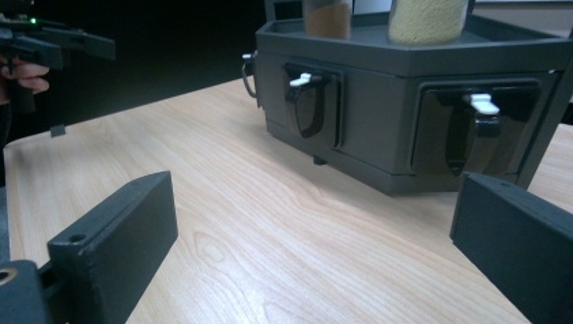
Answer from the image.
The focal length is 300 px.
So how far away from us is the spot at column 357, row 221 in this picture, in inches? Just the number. 11.0
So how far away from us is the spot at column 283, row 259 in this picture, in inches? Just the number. 9.7
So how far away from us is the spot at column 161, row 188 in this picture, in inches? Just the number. 3.4
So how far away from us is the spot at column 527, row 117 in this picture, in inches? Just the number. 9.1
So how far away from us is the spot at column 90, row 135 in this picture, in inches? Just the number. 19.7
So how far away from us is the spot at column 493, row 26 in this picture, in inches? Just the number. 12.3
